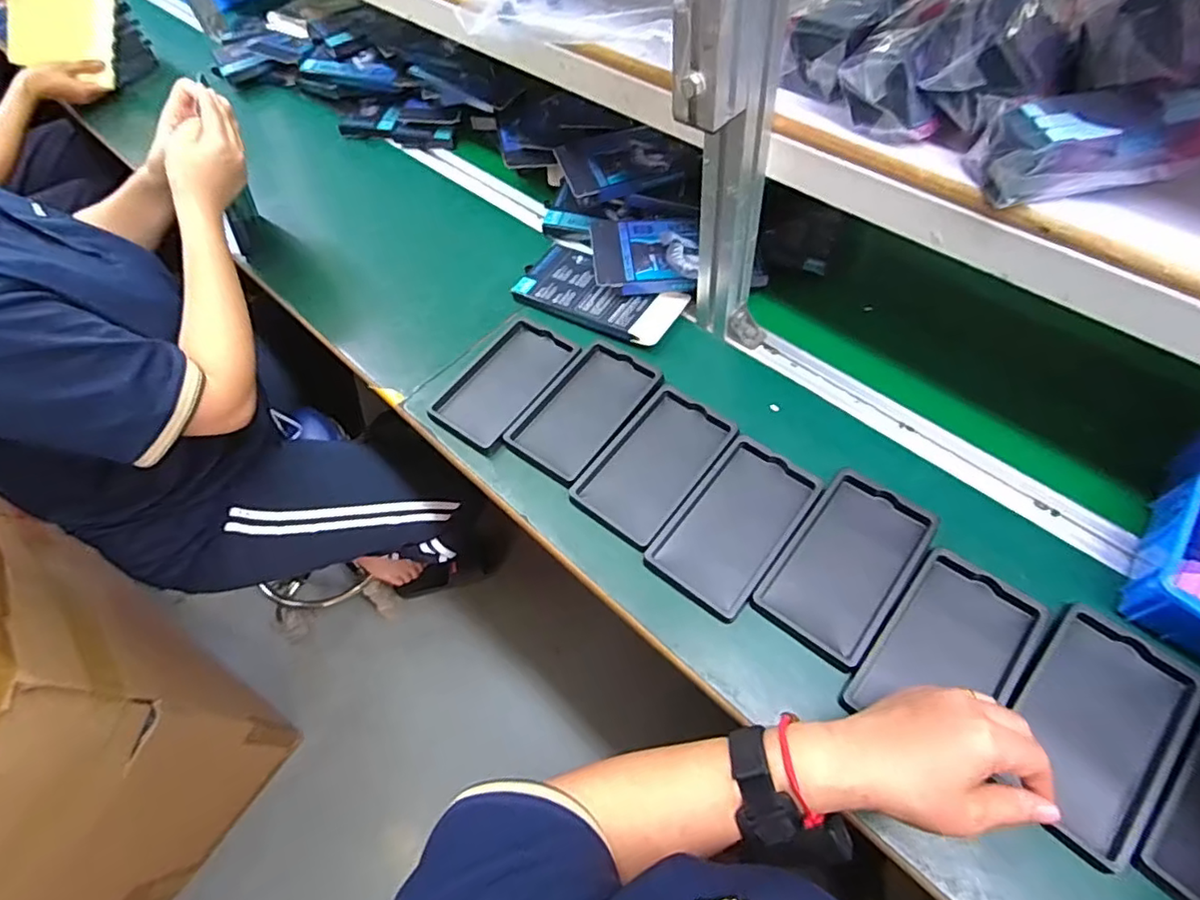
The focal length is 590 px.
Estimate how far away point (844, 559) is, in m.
0.51
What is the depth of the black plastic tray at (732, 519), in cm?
54.2
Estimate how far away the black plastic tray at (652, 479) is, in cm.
58.1
